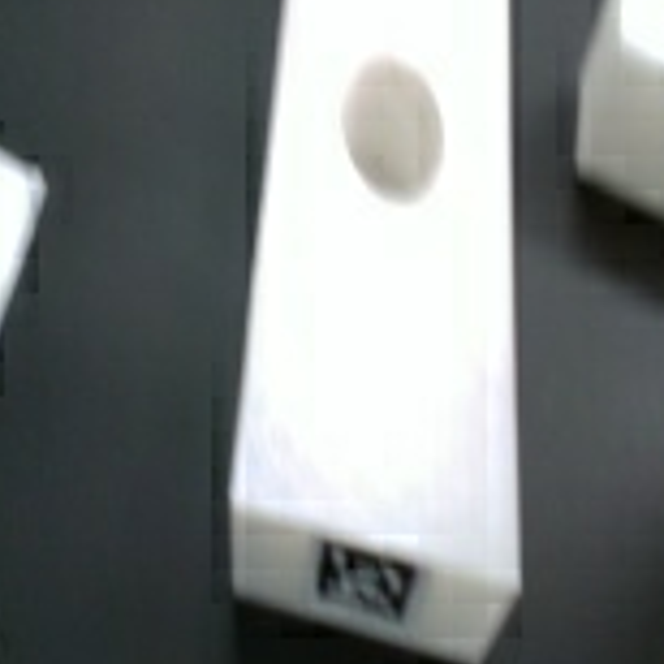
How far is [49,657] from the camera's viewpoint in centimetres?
15.2

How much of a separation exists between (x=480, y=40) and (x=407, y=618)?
0.085 metres

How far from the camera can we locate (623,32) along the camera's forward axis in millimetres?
183

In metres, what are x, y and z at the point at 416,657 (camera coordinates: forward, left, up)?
(0.160, -0.020, -0.043)

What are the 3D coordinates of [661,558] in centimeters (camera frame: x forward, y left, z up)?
(17.4, -8.3, -3.2)

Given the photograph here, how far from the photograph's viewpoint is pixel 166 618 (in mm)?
157

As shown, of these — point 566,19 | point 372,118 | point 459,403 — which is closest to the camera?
point 459,403

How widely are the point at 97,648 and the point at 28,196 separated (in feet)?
0.247

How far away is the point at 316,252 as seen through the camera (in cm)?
15.3

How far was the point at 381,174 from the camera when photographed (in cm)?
18.9

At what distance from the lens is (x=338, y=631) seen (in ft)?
0.524

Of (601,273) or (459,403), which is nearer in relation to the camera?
(459,403)

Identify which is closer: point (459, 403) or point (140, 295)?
point (459, 403)

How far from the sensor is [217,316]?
7.12 inches

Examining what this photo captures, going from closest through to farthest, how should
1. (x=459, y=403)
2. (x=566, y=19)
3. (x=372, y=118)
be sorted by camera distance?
(x=459, y=403) → (x=372, y=118) → (x=566, y=19)

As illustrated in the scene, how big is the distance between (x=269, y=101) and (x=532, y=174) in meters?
0.080

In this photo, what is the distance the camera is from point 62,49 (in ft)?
0.661

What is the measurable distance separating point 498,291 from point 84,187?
113 mm

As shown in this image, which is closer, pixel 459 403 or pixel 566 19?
pixel 459 403

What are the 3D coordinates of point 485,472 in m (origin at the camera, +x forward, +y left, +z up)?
(0.142, -0.032, -0.016)

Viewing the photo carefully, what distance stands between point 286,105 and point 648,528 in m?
0.110

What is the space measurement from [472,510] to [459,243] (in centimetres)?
3.7

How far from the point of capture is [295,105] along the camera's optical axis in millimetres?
164
